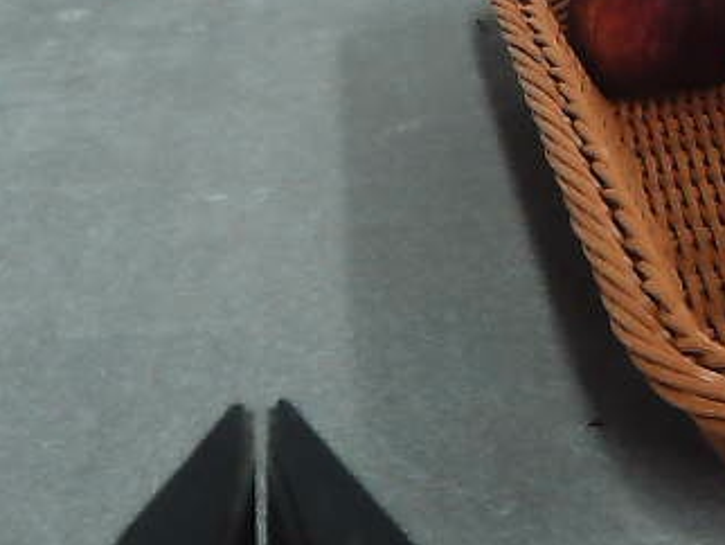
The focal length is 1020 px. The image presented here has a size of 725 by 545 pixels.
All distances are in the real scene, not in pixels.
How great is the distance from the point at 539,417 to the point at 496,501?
30mm

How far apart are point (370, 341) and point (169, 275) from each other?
0.248 ft

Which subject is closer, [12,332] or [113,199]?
[12,332]

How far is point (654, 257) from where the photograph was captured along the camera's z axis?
0.779 ft

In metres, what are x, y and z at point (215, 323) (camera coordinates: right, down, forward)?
(-0.046, 0.016, 0.317)

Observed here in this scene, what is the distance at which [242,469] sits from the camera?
105mm

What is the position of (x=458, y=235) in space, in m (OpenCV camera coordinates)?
(0.032, -0.012, 0.343)

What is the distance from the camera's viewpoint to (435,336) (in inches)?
12.03

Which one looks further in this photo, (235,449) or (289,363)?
(289,363)

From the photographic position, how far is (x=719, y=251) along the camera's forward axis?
31.1 cm

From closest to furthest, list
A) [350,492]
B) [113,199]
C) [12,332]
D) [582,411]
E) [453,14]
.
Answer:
1. [350,492]
2. [582,411]
3. [12,332]
4. [113,199]
5. [453,14]

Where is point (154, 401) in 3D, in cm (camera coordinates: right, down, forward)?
(-6.0, 3.7, 29.2)

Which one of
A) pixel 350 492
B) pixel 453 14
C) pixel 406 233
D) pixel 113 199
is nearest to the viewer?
pixel 350 492

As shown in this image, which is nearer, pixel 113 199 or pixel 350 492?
pixel 350 492

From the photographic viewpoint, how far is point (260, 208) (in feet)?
1.196

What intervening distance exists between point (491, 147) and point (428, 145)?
0.92 inches

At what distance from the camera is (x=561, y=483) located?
262mm

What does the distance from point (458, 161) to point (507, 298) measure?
79 millimetres

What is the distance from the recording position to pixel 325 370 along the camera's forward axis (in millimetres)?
298

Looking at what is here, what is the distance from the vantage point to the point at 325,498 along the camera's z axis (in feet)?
0.325

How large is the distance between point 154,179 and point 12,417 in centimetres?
12.4

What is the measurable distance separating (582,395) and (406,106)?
0.168 m

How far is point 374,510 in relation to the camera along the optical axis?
0.322ft
